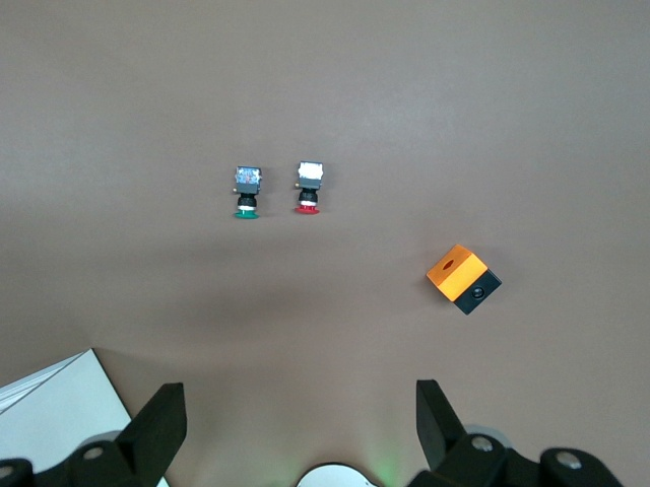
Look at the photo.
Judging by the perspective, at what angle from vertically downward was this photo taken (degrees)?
11°
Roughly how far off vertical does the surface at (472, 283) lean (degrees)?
89°
